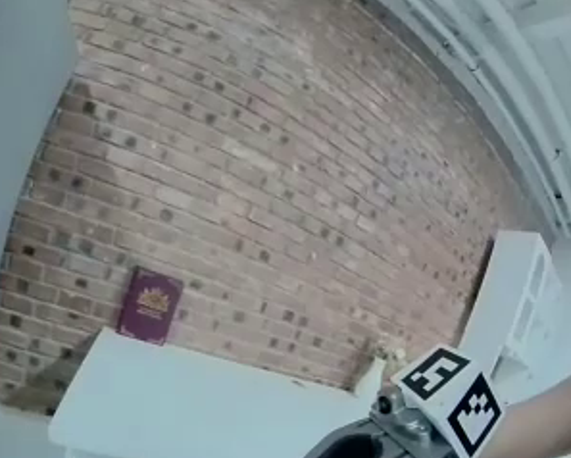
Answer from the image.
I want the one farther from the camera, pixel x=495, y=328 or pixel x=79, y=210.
Pixel x=495, y=328.

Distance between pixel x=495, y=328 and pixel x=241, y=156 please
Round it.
Around 60 inches.

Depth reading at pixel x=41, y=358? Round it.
Around 26 inches.

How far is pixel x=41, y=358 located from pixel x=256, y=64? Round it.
Around 48 inches.

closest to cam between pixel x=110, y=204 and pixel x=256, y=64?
Pixel x=110, y=204.

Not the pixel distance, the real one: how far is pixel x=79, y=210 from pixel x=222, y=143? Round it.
Around 19 inches.

